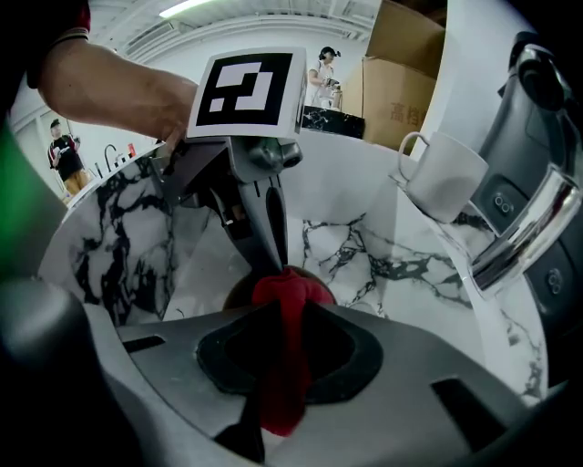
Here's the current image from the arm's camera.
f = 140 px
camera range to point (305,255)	23 centimetres
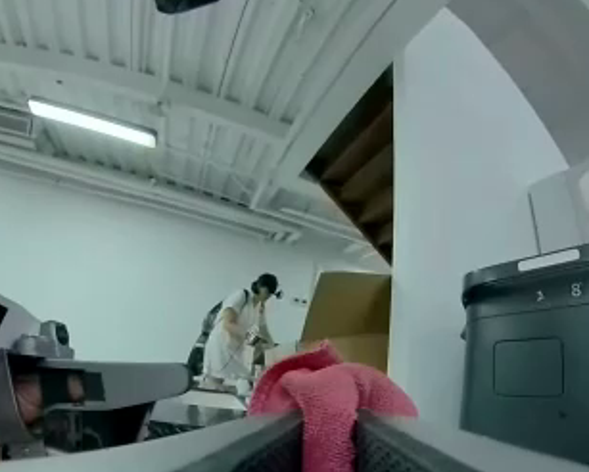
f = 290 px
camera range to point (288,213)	323 centimetres
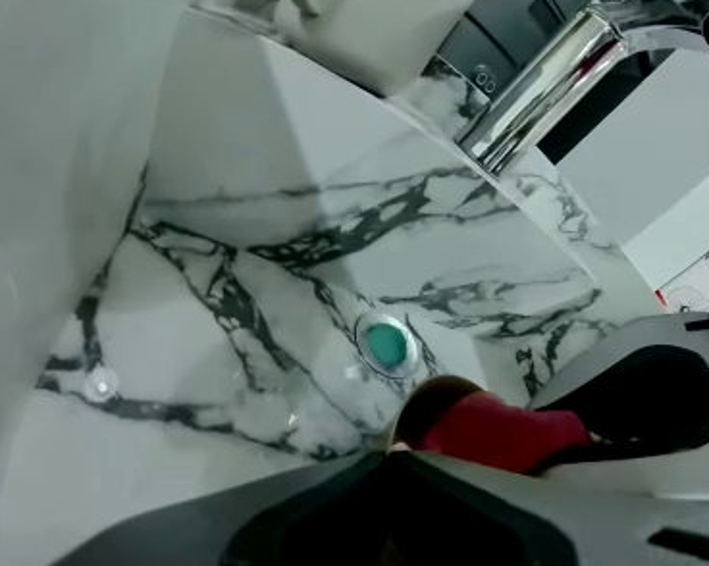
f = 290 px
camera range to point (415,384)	21 centimetres
